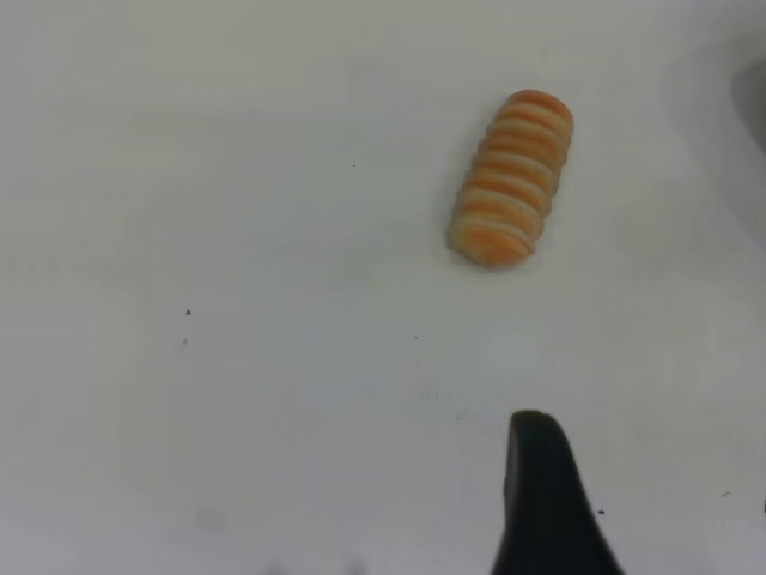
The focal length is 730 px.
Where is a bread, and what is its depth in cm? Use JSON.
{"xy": [511, 194], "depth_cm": 50.8}
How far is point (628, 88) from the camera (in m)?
0.604
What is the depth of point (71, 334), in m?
0.475
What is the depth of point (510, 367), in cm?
50.2
